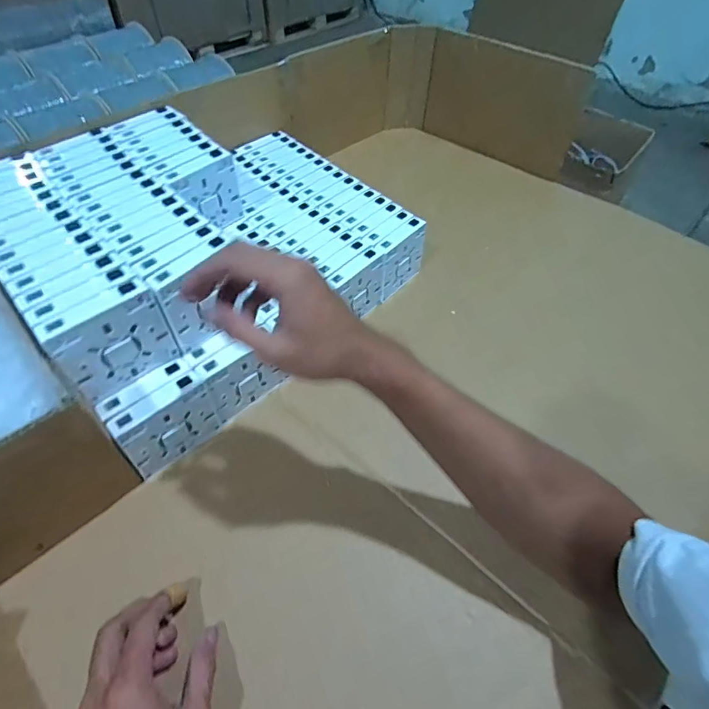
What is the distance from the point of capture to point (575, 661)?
36.3 cm

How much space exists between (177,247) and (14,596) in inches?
12.65

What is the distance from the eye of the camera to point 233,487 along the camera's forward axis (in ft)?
1.47

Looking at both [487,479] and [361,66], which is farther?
[361,66]

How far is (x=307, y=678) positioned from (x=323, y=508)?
129 millimetres

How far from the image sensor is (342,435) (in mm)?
481

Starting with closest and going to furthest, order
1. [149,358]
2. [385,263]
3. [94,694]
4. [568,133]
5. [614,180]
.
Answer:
1. [94,694]
2. [149,358]
3. [385,263]
4. [568,133]
5. [614,180]

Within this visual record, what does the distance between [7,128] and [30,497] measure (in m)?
2.23

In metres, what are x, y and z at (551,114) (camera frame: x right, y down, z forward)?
(0.349, -0.426, 0.783)

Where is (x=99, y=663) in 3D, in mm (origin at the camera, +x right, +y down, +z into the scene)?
(-172, 208, 312)

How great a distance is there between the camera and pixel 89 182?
46.0cm

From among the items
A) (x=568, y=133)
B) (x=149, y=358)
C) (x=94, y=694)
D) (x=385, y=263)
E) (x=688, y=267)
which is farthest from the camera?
(x=568, y=133)

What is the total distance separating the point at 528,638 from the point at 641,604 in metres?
0.12

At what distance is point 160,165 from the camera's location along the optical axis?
0.49 m

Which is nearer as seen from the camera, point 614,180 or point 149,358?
point 149,358

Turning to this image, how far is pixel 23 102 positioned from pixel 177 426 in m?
2.49

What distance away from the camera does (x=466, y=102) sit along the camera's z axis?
859mm

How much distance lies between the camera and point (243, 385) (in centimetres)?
47.9

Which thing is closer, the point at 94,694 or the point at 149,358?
the point at 94,694

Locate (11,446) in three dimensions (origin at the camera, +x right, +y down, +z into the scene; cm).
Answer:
(-23.2, 6.2, 30.9)

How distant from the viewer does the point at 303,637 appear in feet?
1.22

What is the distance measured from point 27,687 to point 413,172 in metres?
0.79

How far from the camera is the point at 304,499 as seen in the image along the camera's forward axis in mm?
441
